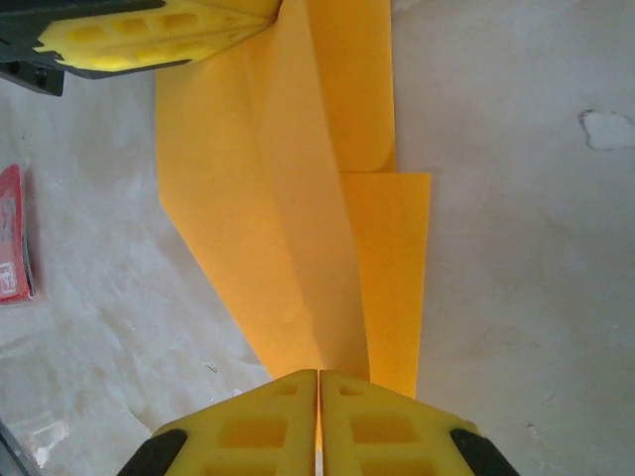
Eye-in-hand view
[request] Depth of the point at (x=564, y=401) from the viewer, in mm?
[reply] 78 millimetres
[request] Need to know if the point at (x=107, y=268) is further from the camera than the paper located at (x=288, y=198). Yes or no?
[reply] yes
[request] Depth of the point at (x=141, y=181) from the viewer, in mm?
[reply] 161 millimetres
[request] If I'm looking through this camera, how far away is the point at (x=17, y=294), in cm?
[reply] 22.6 centimetres
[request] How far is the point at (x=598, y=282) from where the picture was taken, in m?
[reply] 0.074 metres
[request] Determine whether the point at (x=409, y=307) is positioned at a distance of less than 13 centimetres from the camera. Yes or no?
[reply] yes
